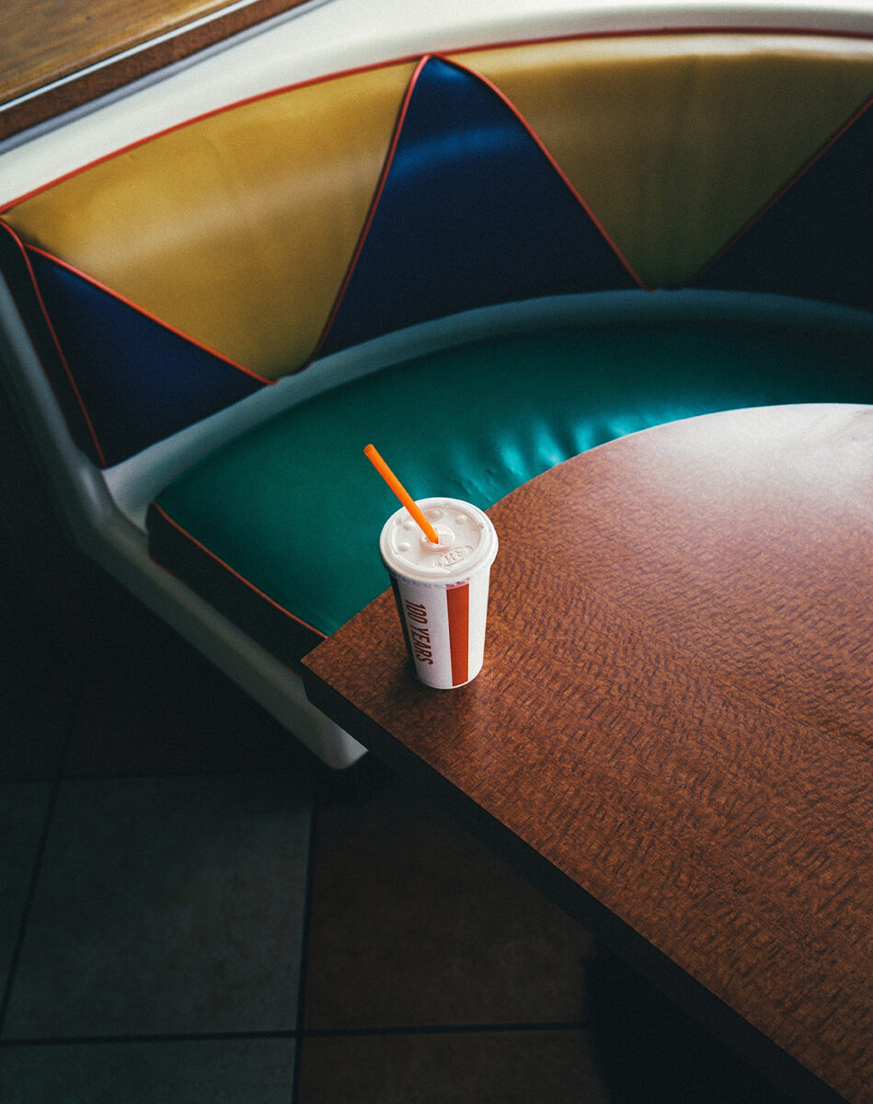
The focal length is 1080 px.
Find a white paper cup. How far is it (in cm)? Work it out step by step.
Pixel: (441, 586)
Endpoints: (436, 498), (447, 688)
Apparent size = √((447 − 436)² + (688 − 498)²) = 190 px
True size ≈ 14.9 cm
Distance = focal length × true size / apparent size = 1080 × 14.9 / 190 = 84.7 cm
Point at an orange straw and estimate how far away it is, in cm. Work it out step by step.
Pixel: (401, 492)
Endpoints: (366, 446), (438, 543)
Apparent size = √((438 − 366)² + (543 − 446)²) = 121 px
True size ≈ 9.3 cm
Distance = focal length × true size / apparent size = 1080 × 9.3 / 121 = 83.0 cm
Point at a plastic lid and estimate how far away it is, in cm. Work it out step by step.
Pixel: (453, 545)
Endpoints: (379, 548), (496, 535)
Apparent size = √((496 − 379)² + (548 − 535)²) = 118 px
True size ≈ 9.2 cm
Distance = focal length × true size / apparent size = 1080 × 9.2 / 118 = 84.2 cm
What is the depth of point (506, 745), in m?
0.890
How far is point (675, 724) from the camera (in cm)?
90.0
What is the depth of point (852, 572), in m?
1.001
